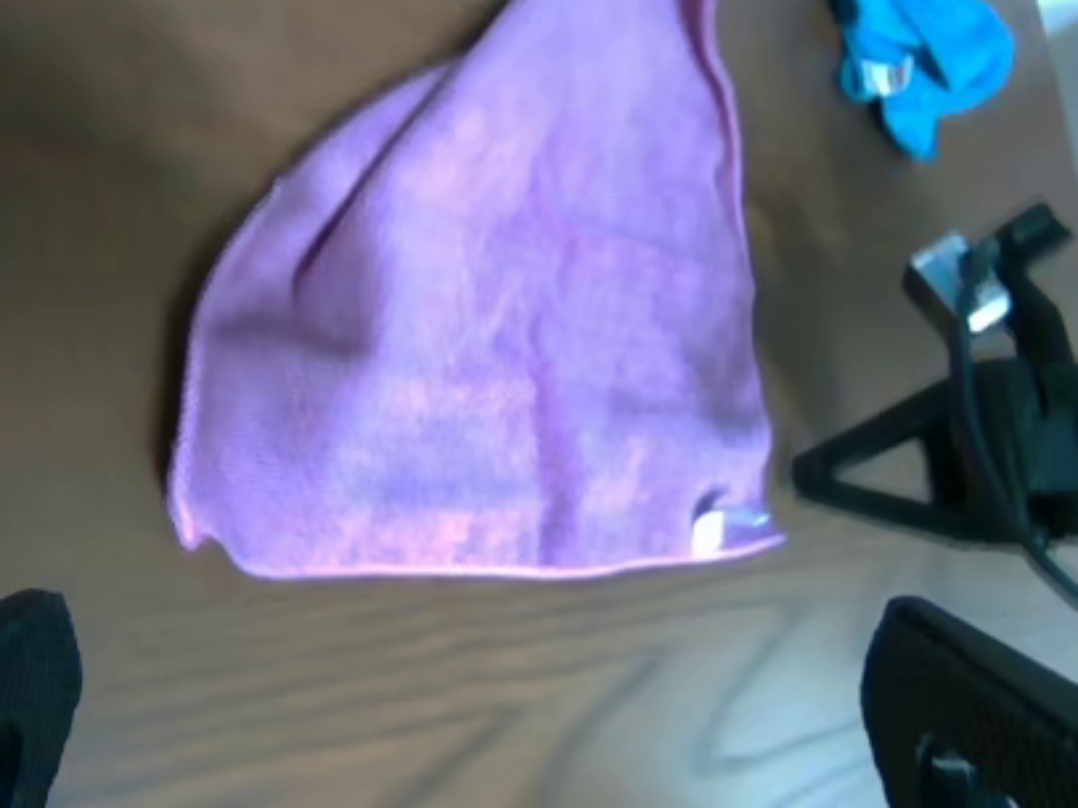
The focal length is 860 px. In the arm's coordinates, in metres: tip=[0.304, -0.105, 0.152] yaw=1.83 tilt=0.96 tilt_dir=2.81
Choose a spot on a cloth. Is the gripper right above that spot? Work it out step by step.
Cloth: at (475, 411)
Spot straight below the gripper: (55, 605)
Offset right in the picture ≈ 0.133 m
Offset up in the picture ≈ 0.067 m
Picture right, in the arm's axes = (cos(yaw), sin(yaw)) = (cos(1.83), sin(1.83)) = (-0.256, 0.967)
Picture up, in the arm's axes = (-sin(yaw), cos(yaw)) = (-0.967, -0.256)
Move = offset right * picture right + offset up * picture up = 0.133 * (-0.256, 0.967) + 0.067 * (-0.967, -0.256) = (-0.099, 0.111) m
New position = tip + move = (0.304, -0.105) + (-0.099, 0.111) = (0.205, 0.006) m
Distance to move = sqrt((-0.099)^2 + 0.111^2) = 0.149 m
Lined up (within 0.02 m)? 0.149 >= 0.02, so no
